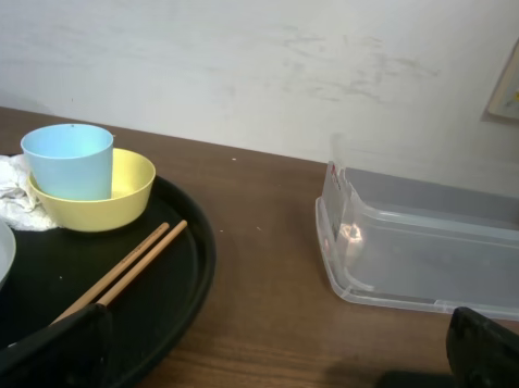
If the tray near (64,259) were shoved to the left across the picture, would it head toward the edge or the middle?

The edge

Suppose the photo fades out column by column, beginning on the left. Is the bowl near (100,215) gone before the middle of the picture?

Yes

If arms enter from the left and right edges of the photo and the nearer arm always does the grasp, should the left arm take the blue cup?

Yes

